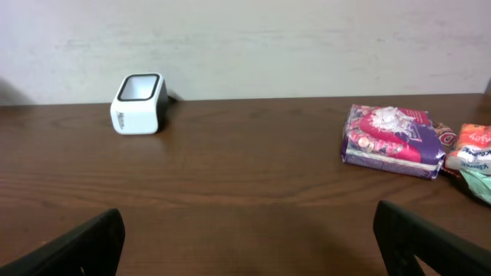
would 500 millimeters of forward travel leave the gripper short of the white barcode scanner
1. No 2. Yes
1

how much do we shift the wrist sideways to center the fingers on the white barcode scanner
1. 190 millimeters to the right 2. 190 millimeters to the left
2

